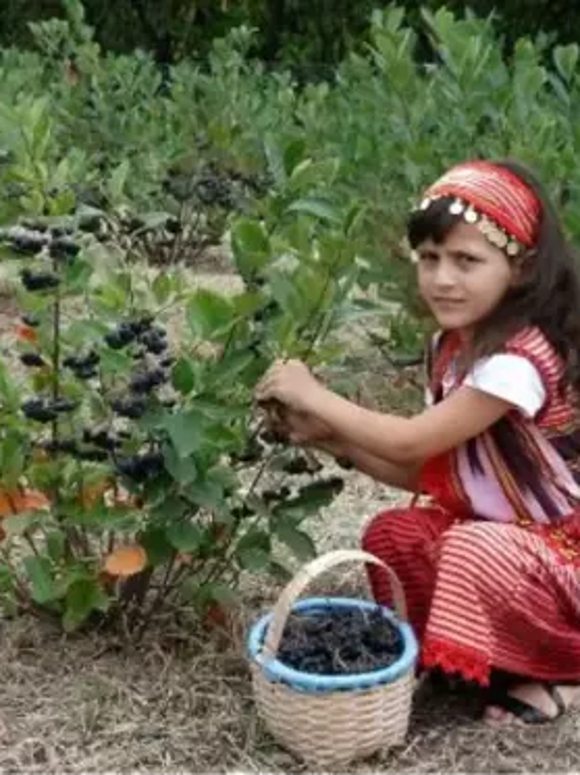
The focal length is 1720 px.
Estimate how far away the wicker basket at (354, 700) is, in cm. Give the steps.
Edges: (334, 550), (334, 766)
Real span ≈ 30.2 cm
Span in pixels = 766 − 550 = 216 px
Distance from the camera = focal length × real span / span in pixels = 1720 × 30.2 / 216 = 240.5 cm
